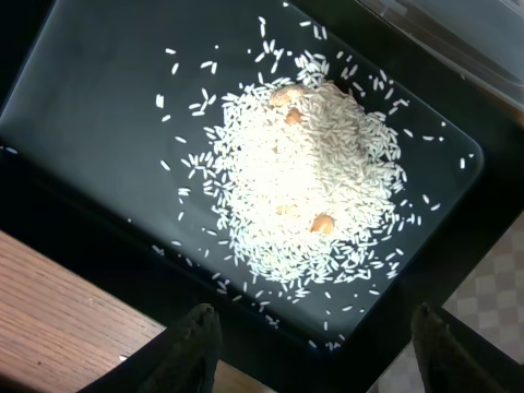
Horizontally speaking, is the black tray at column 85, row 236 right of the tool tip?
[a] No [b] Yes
[a] No
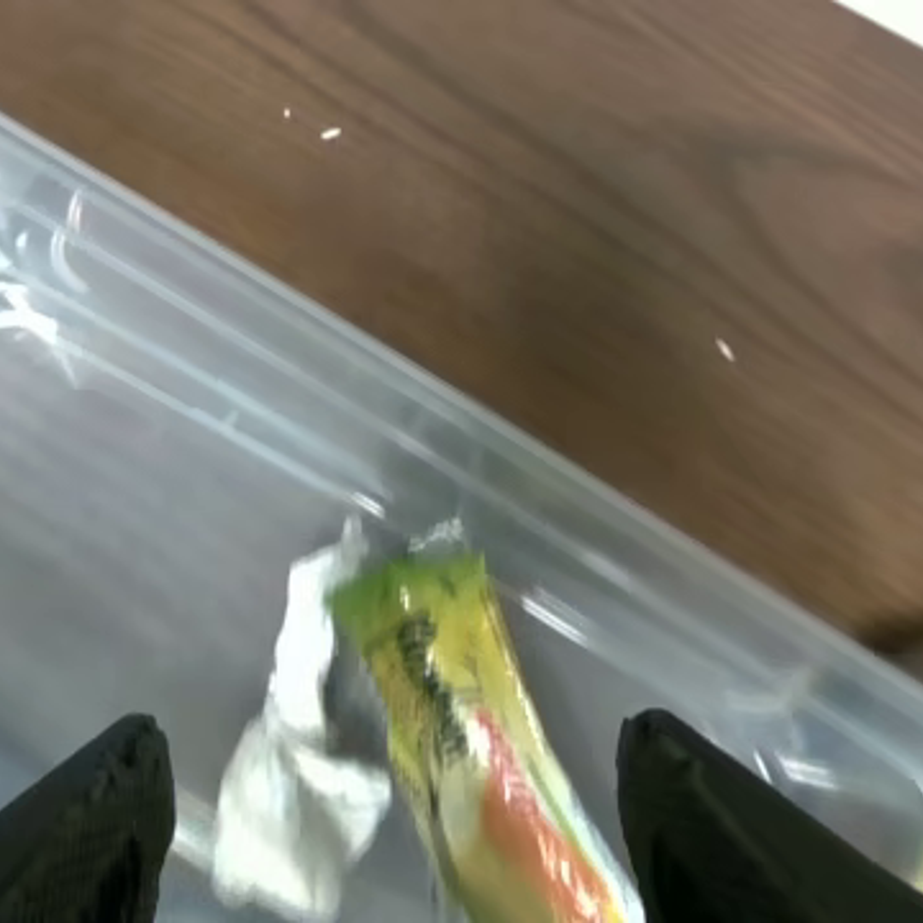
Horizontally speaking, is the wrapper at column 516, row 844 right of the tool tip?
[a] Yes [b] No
[a] Yes
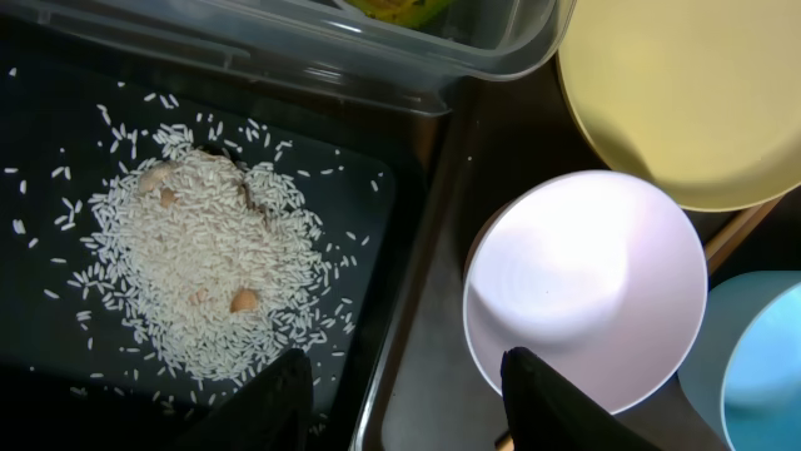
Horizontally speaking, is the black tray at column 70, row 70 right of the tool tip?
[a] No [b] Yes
[a] No
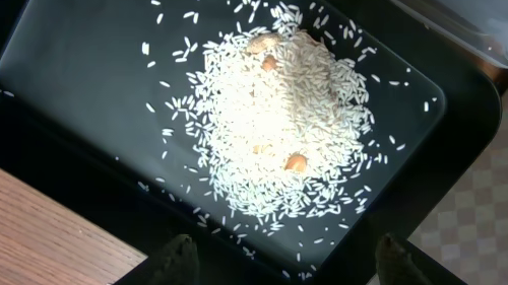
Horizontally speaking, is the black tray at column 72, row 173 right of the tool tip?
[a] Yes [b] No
[b] No
